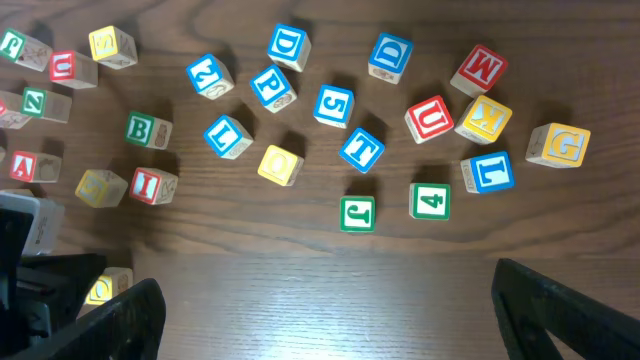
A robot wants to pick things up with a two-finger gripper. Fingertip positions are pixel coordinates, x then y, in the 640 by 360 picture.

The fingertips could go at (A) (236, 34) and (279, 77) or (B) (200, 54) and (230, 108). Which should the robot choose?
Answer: B

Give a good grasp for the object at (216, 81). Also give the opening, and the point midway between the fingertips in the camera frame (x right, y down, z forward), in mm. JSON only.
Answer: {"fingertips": [[194, 93], [237, 66]], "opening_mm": 54, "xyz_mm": [-103, -101, 333]}

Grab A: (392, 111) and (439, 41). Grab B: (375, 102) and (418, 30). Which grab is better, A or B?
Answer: B

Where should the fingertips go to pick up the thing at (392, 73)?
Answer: [[363, 53], [416, 73]]

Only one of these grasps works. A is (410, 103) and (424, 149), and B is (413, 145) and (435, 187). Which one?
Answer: A

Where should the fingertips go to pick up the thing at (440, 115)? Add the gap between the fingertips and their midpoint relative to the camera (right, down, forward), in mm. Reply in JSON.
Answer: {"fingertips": [[398, 135], [453, 110]], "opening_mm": 53, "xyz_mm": [101, -51, 299]}

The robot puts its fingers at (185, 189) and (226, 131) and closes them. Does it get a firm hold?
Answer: No

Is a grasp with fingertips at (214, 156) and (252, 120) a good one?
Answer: Yes

